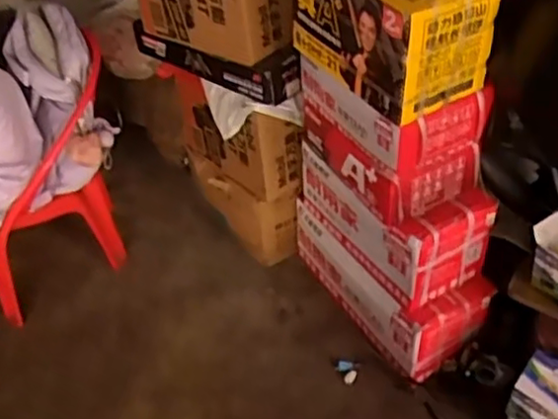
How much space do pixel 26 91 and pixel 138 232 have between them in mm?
529

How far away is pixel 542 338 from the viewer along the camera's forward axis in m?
1.418

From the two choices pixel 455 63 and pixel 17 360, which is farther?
pixel 17 360

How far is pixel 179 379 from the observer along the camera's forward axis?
5.133 feet

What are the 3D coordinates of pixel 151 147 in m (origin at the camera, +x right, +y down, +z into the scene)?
(-0.429, -0.208, 2.269)

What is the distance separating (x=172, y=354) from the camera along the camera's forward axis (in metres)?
1.605

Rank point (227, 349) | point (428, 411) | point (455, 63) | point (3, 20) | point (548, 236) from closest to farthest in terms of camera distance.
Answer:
point (455, 63) < point (548, 236) < point (428, 411) < point (227, 349) < point (3, 20)

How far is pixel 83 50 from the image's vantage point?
1.520m

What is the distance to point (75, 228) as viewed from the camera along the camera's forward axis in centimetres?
207.7

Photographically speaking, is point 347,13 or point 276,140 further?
point 276,140

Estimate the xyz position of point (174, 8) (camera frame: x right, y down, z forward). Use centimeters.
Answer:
(-23.8, -45.7, 153.1)

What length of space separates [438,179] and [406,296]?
28.2 centimetres

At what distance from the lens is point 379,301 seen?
1523 millimetres

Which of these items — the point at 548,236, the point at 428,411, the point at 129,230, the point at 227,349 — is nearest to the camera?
the point at 548,236

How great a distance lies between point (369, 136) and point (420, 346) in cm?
48.4

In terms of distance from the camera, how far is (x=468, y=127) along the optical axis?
4.179 ft

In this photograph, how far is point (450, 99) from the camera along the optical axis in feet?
3.855

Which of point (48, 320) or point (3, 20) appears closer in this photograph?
point (48, 320)

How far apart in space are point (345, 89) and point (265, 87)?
0.263 metres

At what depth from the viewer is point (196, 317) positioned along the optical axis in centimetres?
170.2

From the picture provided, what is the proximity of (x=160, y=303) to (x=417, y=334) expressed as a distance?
712mm

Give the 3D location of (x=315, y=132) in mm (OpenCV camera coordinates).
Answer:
(81, -169, 1489)

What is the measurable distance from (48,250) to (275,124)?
0.843 metres
